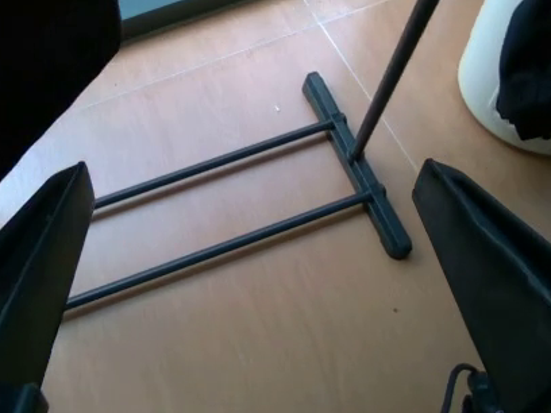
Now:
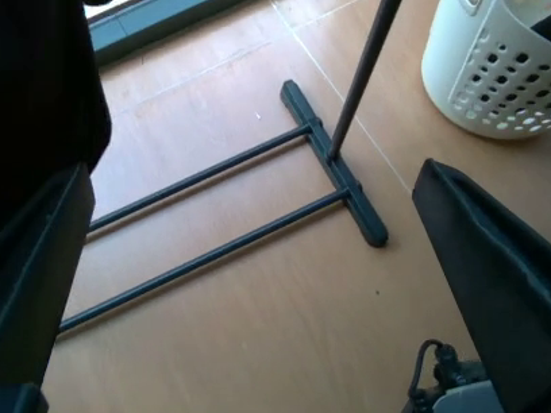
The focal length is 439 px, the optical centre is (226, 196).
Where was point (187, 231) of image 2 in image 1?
[187, 223]
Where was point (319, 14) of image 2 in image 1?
[350, 9]
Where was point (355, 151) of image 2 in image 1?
[380, 154]
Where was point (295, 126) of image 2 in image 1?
[316, 121]
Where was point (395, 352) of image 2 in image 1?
[412, 380]
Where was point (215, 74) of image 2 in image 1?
[234, 62]
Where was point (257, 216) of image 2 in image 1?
[266, 213]
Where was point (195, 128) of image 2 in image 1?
[207, 115]
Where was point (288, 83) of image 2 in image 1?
[312, 75]
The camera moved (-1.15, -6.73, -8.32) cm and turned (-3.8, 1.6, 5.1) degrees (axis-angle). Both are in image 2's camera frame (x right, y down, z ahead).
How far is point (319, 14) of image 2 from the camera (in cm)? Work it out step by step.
Same point in image 1: (350, 9)
Lens distortion: small
Without the rotation = (350, 9) rotated by (3.8, -1.6, -5.1) degrees = (322, -35)
Disparity in y = -35 - 14 = -49 px
Pixels from centre = -35 - 196 = -231 px
Depth = (focal length * move down - pixels from centre * move ahead) / disparity = (439 * (-6.73) - (-231) * (-8.32)) / (-49) = (-2954.47 - 1921.92) / (-49) = -4876.39 / (-49) = 99.5 cm
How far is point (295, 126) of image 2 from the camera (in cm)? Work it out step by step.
Same point in image 1: (316, 121)
Lens distortion: small
Without the rotation = (316, 121) rotated by (3.8, -1.6, -5.1) degrees = (296, 84)
Disparity in y = 84 - 126 = -42 px
Pixels from centre = 84 - 196 = -112 px
Depth = (focal length * move down - pixels from centre * move ahead) / disparity = (439 * (-6.73) - (-112) * (-8.32)) / (-42) = (-2954.47 - 931.84) / (-42) = -3886.31 / (-42) = 92.5 cm
